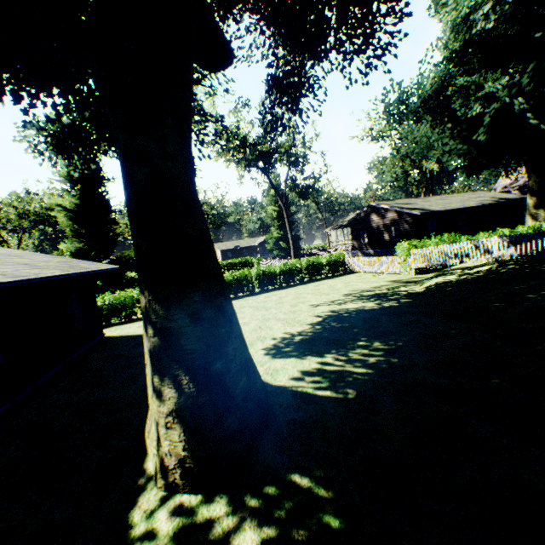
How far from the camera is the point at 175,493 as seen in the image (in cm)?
414

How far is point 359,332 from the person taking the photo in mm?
9617

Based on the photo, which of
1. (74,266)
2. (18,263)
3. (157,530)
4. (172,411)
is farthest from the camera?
(74,266)

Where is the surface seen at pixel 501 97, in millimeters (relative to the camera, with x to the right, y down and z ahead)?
(15339, -11740, 18281)

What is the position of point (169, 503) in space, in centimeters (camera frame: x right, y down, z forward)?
(-150, 337, 398)

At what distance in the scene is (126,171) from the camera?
4.78 meters

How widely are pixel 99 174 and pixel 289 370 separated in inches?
1398

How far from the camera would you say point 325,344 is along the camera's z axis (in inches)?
355

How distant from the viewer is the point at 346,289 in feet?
56.9

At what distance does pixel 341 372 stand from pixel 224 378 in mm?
3501

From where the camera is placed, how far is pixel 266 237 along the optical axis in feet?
167

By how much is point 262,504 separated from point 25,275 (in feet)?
28.3

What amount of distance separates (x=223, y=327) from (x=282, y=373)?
3.22 m

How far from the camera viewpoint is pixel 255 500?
151 inches

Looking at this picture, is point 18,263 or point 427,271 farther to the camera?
point 427,271

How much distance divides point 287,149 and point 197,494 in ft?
113

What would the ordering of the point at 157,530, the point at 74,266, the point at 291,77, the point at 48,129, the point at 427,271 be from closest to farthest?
the point at 157,530 → the point at 48,129 → the point at 74,266 → the point at 291,77 → the point at 427,271

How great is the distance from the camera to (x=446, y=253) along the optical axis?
16.0 metres

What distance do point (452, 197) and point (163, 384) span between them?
135 feet

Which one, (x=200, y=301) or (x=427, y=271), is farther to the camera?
(x=427, y=271)

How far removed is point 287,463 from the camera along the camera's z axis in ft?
14.4

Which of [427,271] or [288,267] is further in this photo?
[288,267]

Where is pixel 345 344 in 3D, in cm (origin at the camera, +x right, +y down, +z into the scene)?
(234, 231, 877)
